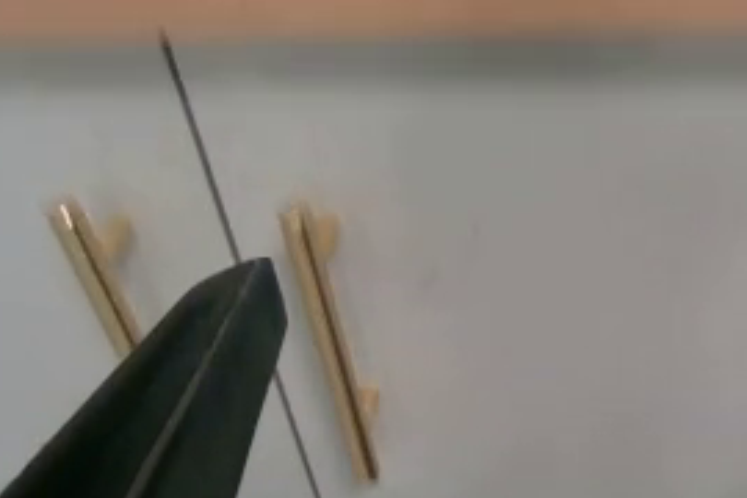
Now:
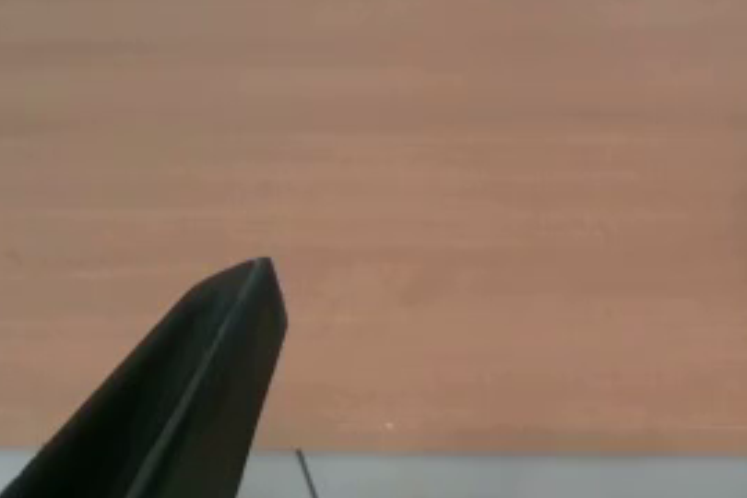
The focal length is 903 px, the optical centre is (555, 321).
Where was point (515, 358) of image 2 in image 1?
out of view
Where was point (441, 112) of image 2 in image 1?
out of view
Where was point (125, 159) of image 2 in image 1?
out of view
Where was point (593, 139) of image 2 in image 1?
out of view
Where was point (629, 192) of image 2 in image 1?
out of view
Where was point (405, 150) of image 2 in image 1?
out of view
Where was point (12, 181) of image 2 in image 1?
out of view
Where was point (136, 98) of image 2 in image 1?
out of view
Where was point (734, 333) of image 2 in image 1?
out of view
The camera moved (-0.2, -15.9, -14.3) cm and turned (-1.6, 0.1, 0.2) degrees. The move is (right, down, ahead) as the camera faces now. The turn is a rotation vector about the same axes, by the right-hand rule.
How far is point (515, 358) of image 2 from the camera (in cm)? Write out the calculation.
Same point in image 1: out of view, so can't triangulate
Depth ≈ 42.4 cm
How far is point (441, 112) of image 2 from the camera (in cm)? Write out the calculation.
Same point in image 1: out of view, so can't triangulate
Depth ≈ 58.4 cm
